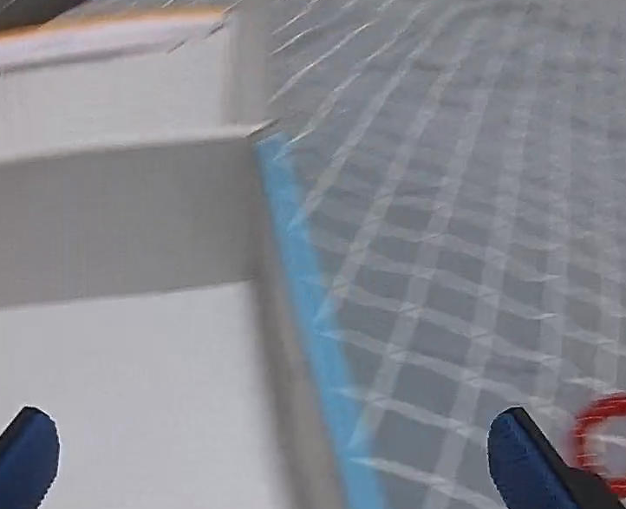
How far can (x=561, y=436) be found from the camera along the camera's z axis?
289 mm

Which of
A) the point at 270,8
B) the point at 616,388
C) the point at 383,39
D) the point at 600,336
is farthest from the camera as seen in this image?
the point at 270,8

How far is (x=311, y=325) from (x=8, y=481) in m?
0.133

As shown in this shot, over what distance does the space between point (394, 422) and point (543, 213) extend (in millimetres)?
247

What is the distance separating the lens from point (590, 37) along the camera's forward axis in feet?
2.402

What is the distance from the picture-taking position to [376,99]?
21.75 inches

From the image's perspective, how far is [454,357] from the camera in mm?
321

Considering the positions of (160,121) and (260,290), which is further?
(160,121)

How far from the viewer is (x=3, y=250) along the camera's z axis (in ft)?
0.945

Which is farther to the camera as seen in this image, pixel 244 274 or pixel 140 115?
pixel 140 115

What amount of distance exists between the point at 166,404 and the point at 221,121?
28.4 centimetres

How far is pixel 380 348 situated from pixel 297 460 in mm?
89

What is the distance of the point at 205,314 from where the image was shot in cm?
33.6

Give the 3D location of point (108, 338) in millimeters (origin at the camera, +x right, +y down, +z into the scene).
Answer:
(-128, 53, 317)

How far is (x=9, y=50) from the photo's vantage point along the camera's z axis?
0.421 m

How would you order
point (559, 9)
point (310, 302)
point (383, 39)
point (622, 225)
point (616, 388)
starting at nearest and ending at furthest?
point (310, 302)
point (616, 388)
point (622, 225)
point (383, 39)
point (559, 9)

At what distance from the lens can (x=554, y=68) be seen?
659mm

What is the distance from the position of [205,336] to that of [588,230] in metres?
0.331

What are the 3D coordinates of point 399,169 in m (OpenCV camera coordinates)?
(0.076, -0.074, 0.460)

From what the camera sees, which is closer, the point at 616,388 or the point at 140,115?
the point at 616,388

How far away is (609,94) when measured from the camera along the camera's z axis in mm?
630

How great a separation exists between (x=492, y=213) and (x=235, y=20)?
0.959 feet

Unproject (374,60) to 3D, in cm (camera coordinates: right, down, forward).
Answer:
(7.7, -23.8, 62.3)
